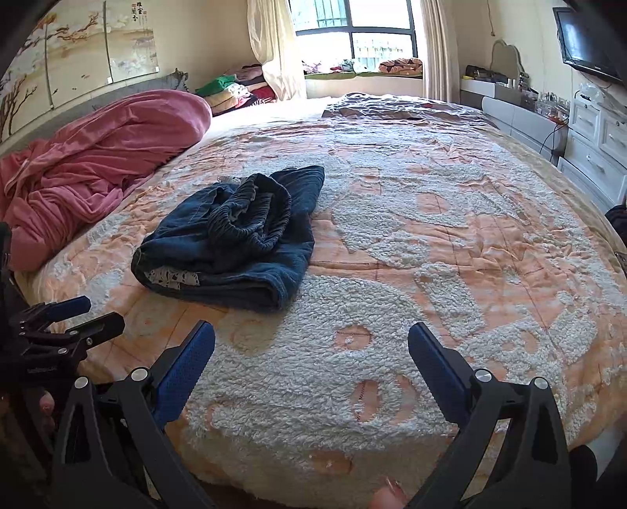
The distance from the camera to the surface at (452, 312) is 0.163m.
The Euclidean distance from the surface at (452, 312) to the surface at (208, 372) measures 0.192m.
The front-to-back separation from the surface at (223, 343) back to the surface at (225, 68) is 1.886m.
